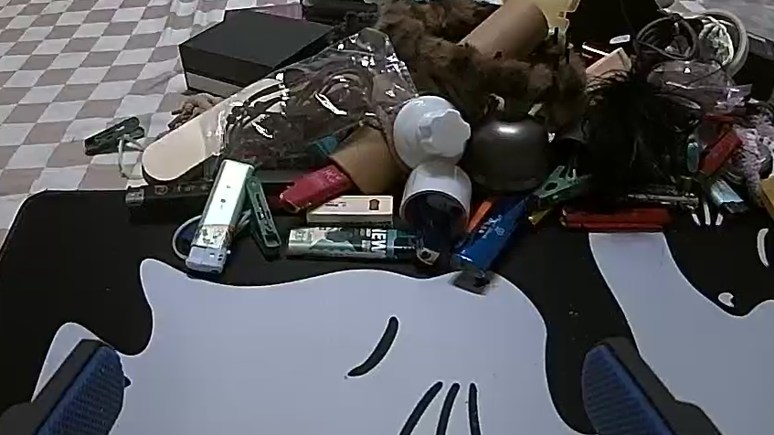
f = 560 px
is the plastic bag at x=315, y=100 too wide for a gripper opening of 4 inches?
No.
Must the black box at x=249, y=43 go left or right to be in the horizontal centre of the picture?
right
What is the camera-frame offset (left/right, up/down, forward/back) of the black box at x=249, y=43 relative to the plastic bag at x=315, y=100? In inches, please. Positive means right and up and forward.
[-2.6, 2.7, 4.1]
